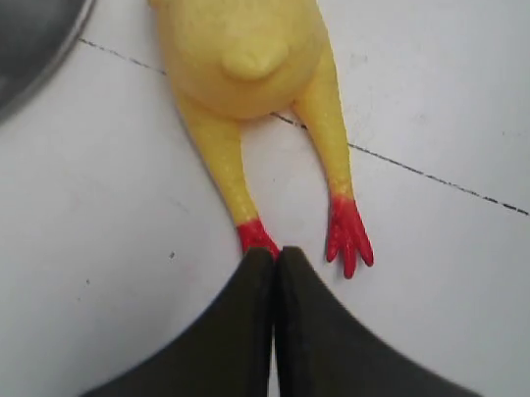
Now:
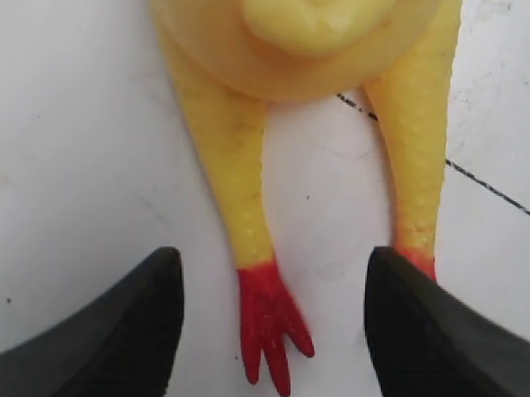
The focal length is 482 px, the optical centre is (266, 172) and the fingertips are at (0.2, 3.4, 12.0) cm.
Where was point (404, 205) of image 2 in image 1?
[330, 171]
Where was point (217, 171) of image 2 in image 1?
[216, 166]
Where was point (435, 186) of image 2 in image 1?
[344, 156]
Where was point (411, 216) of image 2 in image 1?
[335, 175]
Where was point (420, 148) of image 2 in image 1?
[330, 135]
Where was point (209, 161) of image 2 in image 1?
[211, 161]
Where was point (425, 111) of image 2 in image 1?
[328, 113]
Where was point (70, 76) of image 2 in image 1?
[118, 133]
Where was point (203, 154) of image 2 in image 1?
[207, 158]
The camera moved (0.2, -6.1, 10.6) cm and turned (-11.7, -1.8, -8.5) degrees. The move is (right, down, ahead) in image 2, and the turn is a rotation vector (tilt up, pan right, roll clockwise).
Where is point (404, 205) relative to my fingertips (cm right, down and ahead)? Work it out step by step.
In image 1: (330, 171)
Lens distortion: small
With the camera's turn undone = (330, 171) rotated by (11.7, 1.8, 8.5) degrees = (354, 82)
Shift in y = 82 − 205 = -123 px
Pixels from centre = 82 − 172 = -90 px
Depth = (focal length × move down − pixels from centre × move ahead) / shift = (482 × (-6.1) − (-90) × 10.6) / (-123) = (-2940.2 − (-954)) / (-123) = -1986.2 / (-123) = 16.1 cm
Right of the camera = (x − centre x) × depth / focal length = (404 − 266) × 16.1 / 482 = 4.6 cm
Down from the camera = (y − centre y) × depth / focal length = (205 − 172) × 16.1 / 482 = 1.1 cm
From the fingertips = (right, down, depth) − fingertips = (4.6, 1.1, 16.1) − (0.2, 3.4, 12.0) = (4.4, -2.3, 4.1) cm
Between the fingers? no
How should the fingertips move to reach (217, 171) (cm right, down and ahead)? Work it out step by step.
In image 1: (216, 166)
Lens distortion: small
With the camera's turn undone = (216, 166) rotated by (11.7, 1.8, 8.5) degrees = (239, 60)
Shift in y = 60 − 171 = -111 px
Pixels from centre = 60 − 172 = -112 px
Depth = (focal length × move down − pixels from centre × move ahead) / shift = (482 × (-6.1) − (-112) × 10.6) / (-111) = (-2940.2 − (-1187.2)) / (-111) = -1753 / (-111) = 15.8 cm
Right of the camera = (x − centre x) × depth / focal length = (217 − 266) × 15.8 / 482 = -1.6 cm
Down from the camera = (y − centre y) × depth / focal length = (171 − 172) × 15.8 / 482 = 0.0 cm
From the fingertips = (right, down, depth) − fingertips = (-1.6, 0.0, 15.8) − (0.2, 3.4, 12.0) = (-1.8, -3.4, 3.8) cm
Between the fingers? no
